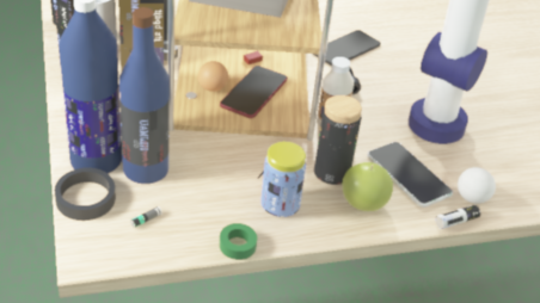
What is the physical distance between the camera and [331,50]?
1.59 m

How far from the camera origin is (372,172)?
48.18 inches

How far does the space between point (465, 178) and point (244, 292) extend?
1.10 meters

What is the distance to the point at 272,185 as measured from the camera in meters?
1.19

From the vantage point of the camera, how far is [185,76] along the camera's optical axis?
1.47m

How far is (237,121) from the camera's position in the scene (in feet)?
4.55

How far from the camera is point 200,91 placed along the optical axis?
144.3 centimetres

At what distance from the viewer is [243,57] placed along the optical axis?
1537 millimetres

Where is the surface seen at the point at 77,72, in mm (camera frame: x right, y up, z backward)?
(-284, 117, -1128)

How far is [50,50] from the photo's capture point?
4.997 feet

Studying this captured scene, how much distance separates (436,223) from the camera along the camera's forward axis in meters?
1.25

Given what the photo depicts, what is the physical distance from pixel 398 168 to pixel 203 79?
377 millimetres

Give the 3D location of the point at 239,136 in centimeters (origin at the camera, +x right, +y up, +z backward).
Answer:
(-5.4, 2.6, -137.2)

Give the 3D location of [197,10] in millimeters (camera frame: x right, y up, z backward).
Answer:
(-123, 242, -1320)

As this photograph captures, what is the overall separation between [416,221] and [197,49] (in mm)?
564
